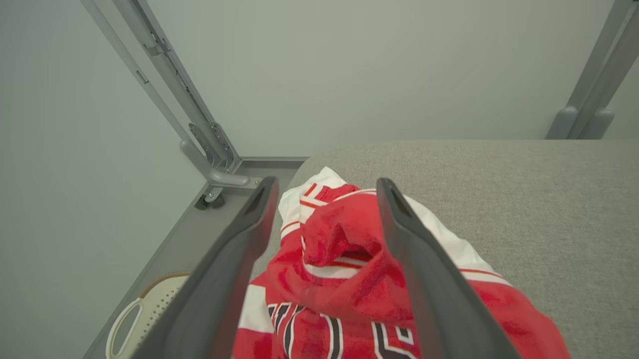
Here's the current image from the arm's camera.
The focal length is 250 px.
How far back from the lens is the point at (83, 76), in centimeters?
Roughly 50.3 centimeters.

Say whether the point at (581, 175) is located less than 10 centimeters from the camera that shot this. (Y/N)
N.

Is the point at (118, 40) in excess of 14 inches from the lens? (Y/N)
Y.

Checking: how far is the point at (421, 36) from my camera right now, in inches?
I'd estimate 19.9 inches.

